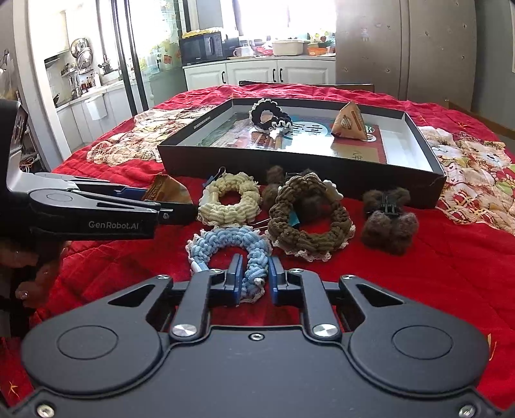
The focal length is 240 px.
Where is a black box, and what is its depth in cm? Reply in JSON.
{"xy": [397, 134], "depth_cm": 33.2}
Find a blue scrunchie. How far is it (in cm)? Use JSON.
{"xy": [204, 244], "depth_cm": 15.7}
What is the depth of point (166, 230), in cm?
20.7
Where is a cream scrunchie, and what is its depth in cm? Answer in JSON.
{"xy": [213, 213], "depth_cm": 19.5}
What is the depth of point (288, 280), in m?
0.096
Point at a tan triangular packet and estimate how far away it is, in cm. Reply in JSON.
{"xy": [349, 125], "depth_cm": 30.3}
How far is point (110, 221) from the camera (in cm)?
12.6
